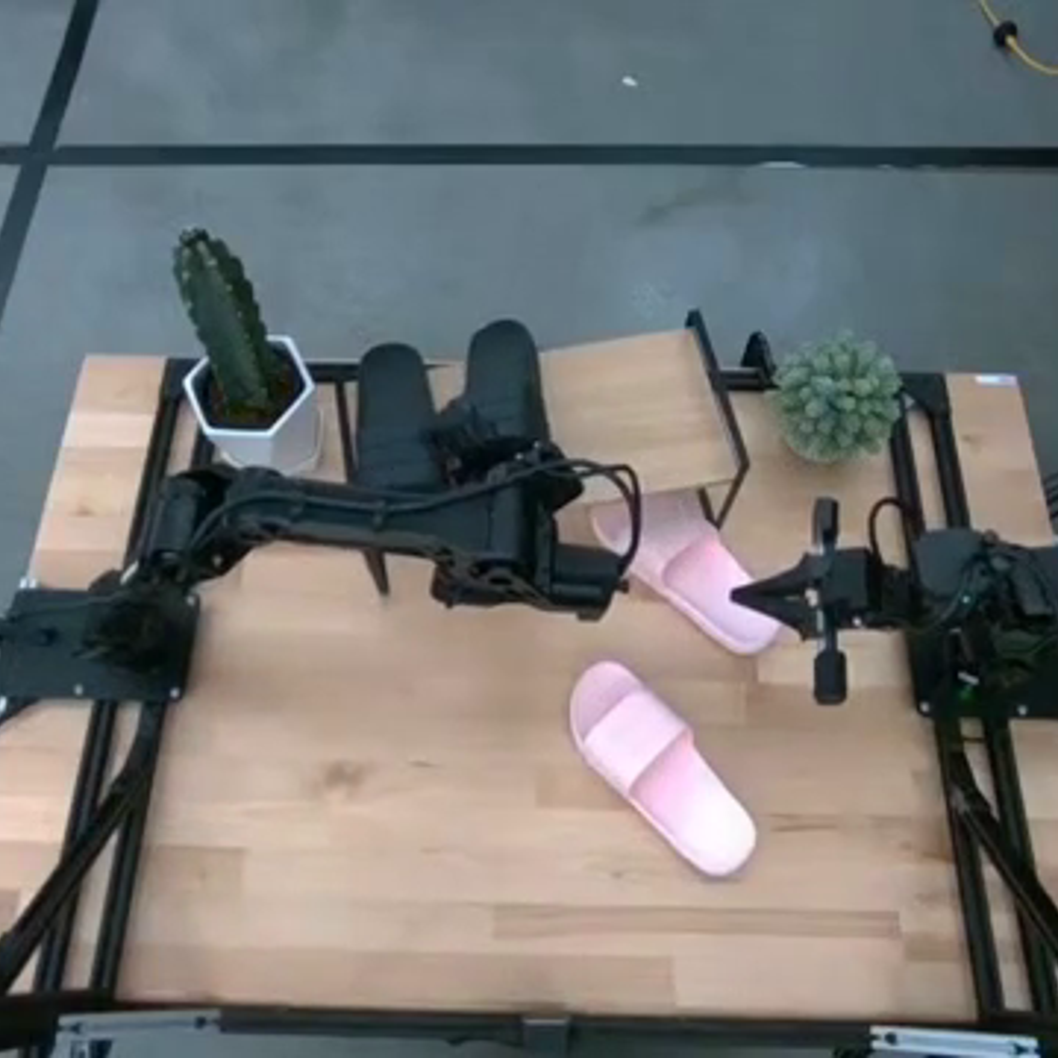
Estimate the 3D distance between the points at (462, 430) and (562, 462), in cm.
8.9
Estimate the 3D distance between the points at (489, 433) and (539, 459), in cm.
5.3
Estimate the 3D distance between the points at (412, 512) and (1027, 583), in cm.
52.8
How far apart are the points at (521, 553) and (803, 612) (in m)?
0.295
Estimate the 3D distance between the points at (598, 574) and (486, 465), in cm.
15.0
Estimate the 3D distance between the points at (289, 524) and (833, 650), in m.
0.473
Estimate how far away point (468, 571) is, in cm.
71.4
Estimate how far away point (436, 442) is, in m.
0.796
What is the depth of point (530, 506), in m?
0.716
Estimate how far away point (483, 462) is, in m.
0.841
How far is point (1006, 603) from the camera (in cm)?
78.8
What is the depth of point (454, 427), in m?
0.785
